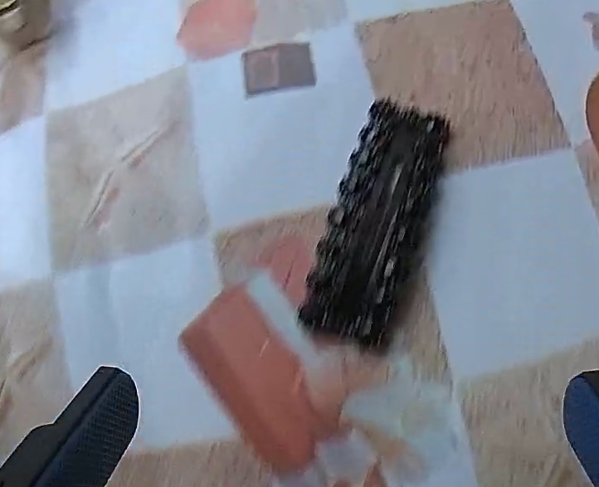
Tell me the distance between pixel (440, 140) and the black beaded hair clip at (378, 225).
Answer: 3.6 cm
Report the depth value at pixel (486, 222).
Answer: It's about 15.8 cm away.
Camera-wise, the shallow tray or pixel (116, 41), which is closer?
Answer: This image doesn't seem to have a shallow tray in it.
